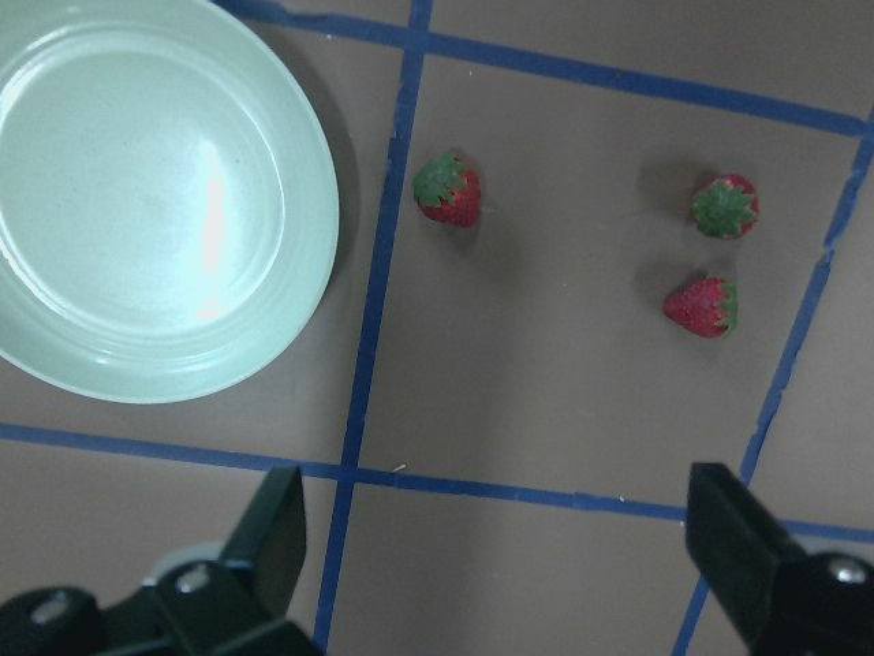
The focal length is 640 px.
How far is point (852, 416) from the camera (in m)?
0.381
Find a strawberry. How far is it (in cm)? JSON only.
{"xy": [447, 183], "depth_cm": 29.5}
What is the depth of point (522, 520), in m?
0.390
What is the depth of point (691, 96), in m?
0.316
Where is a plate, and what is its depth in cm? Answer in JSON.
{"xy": [168, 183], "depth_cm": 30.8}
